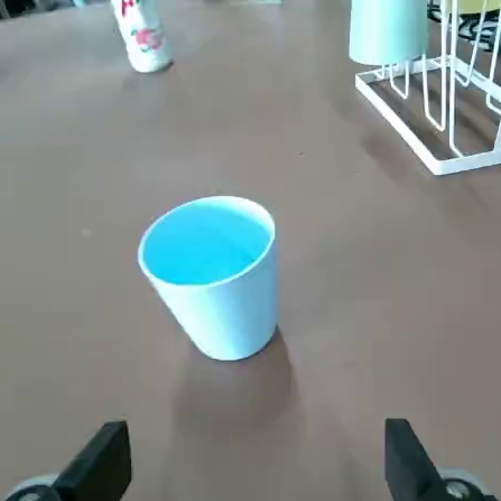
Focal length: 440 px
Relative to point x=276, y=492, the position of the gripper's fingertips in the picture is higher.
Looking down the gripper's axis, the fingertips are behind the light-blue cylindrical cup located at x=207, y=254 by 135 mm.
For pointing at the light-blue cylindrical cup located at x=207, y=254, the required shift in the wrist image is up.
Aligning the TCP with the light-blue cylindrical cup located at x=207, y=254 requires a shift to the left.
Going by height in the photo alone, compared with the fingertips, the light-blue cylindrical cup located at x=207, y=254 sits higher.
